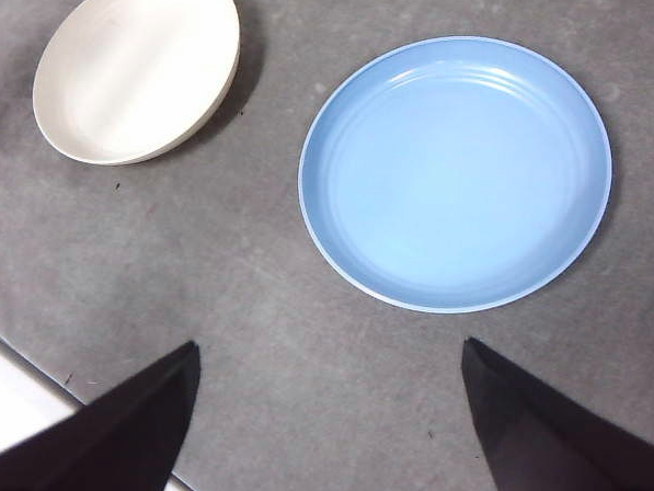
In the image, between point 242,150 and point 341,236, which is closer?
point 341,236

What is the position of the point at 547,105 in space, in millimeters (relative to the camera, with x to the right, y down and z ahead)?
(150, -95, 335)

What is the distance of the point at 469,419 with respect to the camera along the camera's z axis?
30.0 cm

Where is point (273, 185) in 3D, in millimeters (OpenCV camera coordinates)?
(-42, -47, 383)

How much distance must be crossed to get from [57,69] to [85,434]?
0.47m

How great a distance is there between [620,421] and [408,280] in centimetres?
14.4

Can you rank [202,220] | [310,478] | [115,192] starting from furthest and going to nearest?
1. [115,192]
2. [202,220]
3. [310,478]

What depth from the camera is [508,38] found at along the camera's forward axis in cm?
37.2

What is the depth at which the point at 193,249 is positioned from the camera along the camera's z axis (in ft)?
1.26

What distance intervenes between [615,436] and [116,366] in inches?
14.12

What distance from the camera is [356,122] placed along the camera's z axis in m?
0.37

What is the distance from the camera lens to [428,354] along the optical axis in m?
0.32

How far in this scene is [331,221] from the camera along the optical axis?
0.35m

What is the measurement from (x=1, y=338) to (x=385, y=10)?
412 mm

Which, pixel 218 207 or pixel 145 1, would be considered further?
pixel 145 1

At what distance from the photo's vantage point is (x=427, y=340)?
320 millimetres

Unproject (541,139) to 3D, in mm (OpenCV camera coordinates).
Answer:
(145, -72, 334)

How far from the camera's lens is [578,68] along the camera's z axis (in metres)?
0.35

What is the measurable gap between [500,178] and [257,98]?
207mm

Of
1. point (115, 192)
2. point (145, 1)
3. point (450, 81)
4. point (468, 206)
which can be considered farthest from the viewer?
point (145, 1)

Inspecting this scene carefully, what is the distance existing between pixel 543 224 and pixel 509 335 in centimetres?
7.5

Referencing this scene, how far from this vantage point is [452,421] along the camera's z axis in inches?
11.89

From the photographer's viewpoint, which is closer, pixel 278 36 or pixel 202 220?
pixel 202 220
